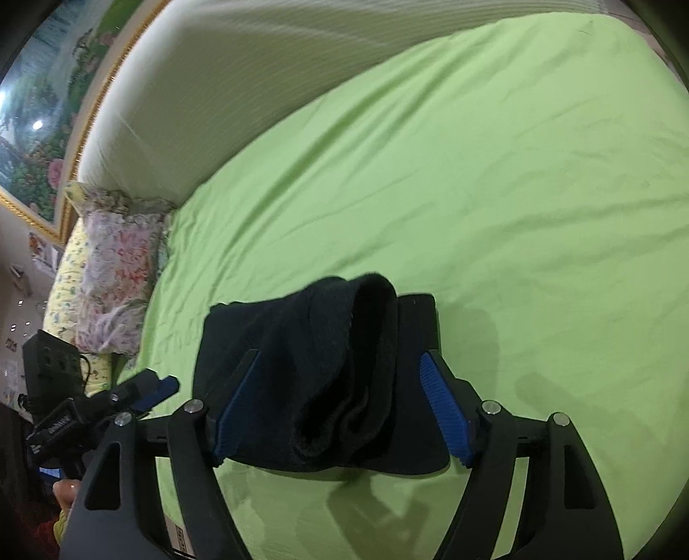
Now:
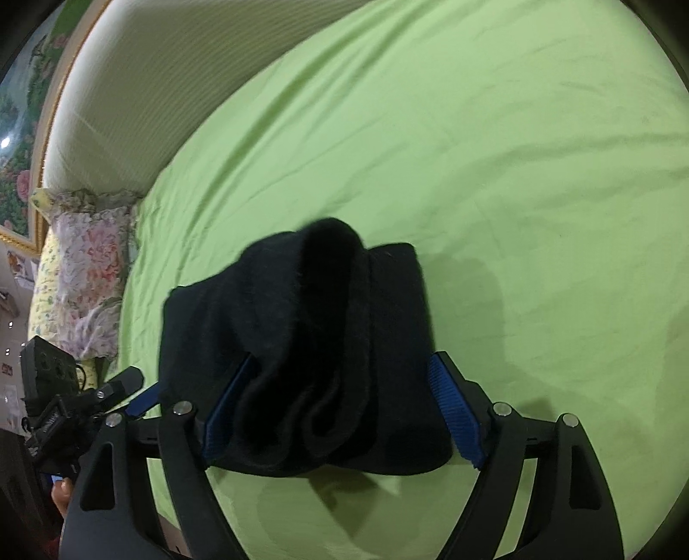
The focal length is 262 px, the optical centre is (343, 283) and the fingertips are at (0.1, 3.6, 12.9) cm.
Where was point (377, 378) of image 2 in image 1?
[400, 396]
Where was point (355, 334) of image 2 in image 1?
[384, 362]
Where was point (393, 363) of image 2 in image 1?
[411, 386]
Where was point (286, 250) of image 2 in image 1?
[341, 295]
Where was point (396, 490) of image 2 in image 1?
[404, 491]
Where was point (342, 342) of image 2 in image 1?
[377, 368]
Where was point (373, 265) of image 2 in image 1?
[401, 310]
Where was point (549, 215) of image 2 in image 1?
[544, 277]
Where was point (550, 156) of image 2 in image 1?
[553, 225]
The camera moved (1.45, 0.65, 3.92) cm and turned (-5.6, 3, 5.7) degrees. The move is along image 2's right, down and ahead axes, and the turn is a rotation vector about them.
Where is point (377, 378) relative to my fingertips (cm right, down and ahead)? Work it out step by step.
Match in image 1: (400, 396)
Lens distortion: too large to triangulate
Depth ≈ 11.6 cm
Right of the camera ≈ 1.6 cm
Down from the camera ≈ 4.4 cm
From the fingertips = (right, down, depth) − fingertips = (1.6, 4.4, 11.6) − (0.1, 3.6, 12.9) = (1.5, 0.8, -1.3) cm
Would closing now pinch that exact spot? yes
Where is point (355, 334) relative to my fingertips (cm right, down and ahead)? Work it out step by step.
Match in image 1: (384, 362)
Lens distortion: too large to triangulate
Depth ≈ 11.6 cm
Right of the camera = (x − centre x) × depth / focal length = (355 − 343) × 11.6 / 262 = 0.5 cm
Down from the camera = (y − centre y) × depth / focal length = (334 − 283) × 11.6 / 262 = 2.3 cm
From the fingertips = (right, down, depth) − fingertips = (0.5, 2.3, 11.6) − (0.1, 3.6, 12.9) = (0.4, -1.3, -1.3) cm
Would closing now pinch that exact spot? maybe
